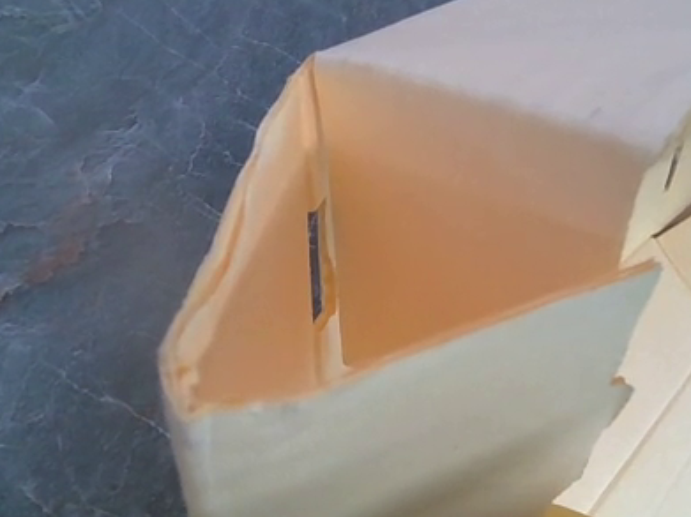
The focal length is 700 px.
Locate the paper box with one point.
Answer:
(527, 94)

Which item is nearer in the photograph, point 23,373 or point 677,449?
point 23,373

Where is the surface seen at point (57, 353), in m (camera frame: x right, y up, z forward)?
(-0.052, -0.017, 0.127)

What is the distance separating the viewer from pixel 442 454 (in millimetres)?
62

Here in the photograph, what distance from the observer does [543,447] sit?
0.230 ft

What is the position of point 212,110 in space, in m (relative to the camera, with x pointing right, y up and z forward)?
(-0.030, 0.033, 0.160)

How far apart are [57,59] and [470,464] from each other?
0.125 meters

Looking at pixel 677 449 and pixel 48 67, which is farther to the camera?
pixel 677 449

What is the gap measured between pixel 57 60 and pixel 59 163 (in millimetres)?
24

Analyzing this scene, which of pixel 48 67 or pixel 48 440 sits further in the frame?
pixel 48 67

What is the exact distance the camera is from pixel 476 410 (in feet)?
0.200

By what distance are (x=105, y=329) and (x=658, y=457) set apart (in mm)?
148

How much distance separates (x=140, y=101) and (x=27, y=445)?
0.074 metres

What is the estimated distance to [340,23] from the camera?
188mm

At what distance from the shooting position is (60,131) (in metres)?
0.142

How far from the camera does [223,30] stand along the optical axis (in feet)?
0.556

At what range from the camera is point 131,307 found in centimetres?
13.6

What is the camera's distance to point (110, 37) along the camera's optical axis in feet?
0.508
